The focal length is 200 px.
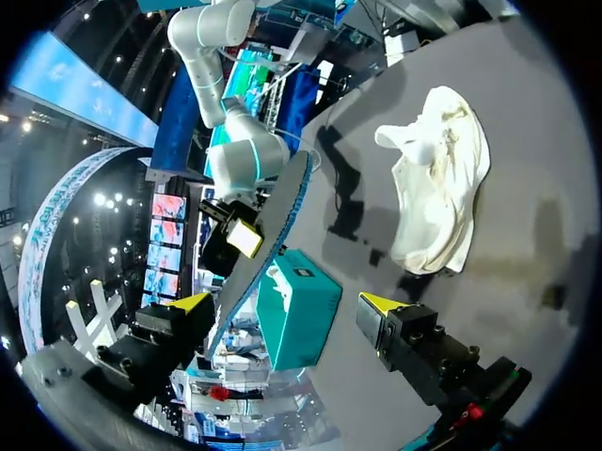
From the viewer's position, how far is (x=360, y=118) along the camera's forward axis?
1.605ft

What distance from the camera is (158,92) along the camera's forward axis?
4.23 m

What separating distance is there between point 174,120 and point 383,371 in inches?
108.79

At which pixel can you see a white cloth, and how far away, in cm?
[437, 178], 17.2 cm

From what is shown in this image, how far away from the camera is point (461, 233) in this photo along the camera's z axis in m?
0.20

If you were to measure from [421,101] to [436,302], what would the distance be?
1.218ft

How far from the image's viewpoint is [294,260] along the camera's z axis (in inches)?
26.46

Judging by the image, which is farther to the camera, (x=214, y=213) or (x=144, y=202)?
(x=144, y=202)

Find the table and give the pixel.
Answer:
(536, 103)

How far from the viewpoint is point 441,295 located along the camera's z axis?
22.9 centimetres

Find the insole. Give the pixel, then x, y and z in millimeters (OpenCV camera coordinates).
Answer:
(273,235), at (-17, 8, 152)

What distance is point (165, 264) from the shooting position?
5950 millimetres

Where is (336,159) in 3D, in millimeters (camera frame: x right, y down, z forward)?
(134, -213, 611)

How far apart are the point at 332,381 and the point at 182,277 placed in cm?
731.5

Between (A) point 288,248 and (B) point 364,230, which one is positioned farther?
(A) point 288,248

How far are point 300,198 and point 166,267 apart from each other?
758.6 centimetres

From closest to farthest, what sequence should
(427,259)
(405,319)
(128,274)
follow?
(405,319) < (427,259) < (128,274)

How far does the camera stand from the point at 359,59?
65.82 inches

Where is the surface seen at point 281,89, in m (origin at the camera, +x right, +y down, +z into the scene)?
(-0.177, -1.826, 2.236)

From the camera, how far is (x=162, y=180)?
5612mm
